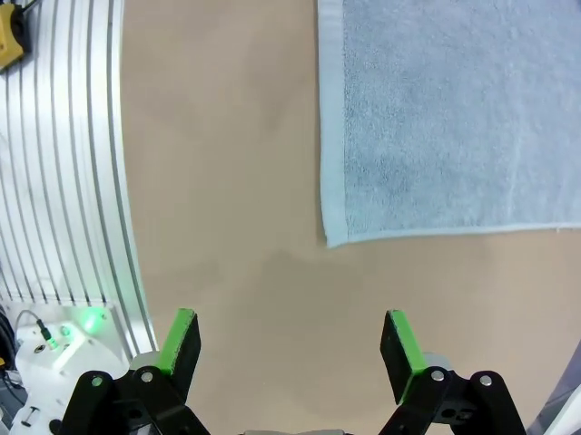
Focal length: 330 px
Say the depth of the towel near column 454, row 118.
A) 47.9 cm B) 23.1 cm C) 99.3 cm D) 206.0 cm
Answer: B)
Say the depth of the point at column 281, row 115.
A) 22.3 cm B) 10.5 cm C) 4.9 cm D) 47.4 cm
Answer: A)
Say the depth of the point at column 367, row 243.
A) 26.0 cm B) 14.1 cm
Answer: A)
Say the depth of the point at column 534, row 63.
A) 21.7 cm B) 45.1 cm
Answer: A)
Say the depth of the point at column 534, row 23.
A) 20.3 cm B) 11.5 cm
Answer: A)
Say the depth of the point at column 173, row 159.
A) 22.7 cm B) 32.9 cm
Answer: A)
